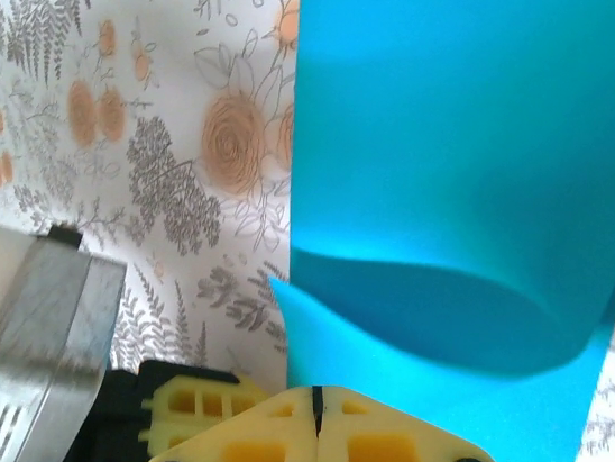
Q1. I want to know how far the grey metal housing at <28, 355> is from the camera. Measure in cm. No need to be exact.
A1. 9cm

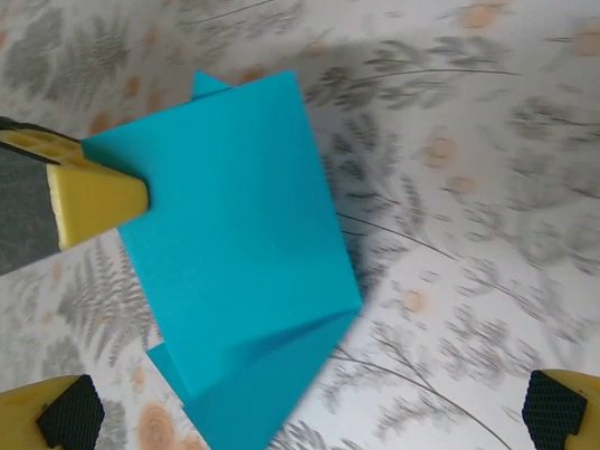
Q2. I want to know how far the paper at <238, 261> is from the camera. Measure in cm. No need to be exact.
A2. 20cm

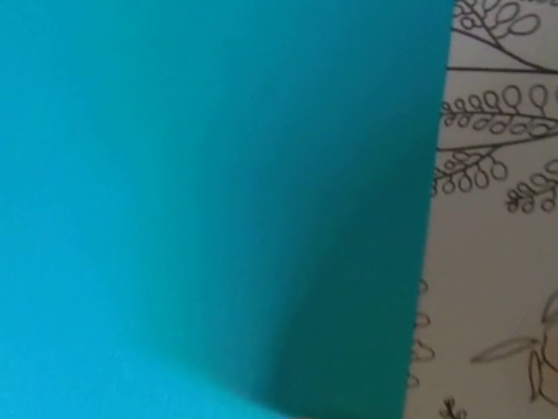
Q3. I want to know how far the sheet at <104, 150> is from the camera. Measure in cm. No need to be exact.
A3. 10cm

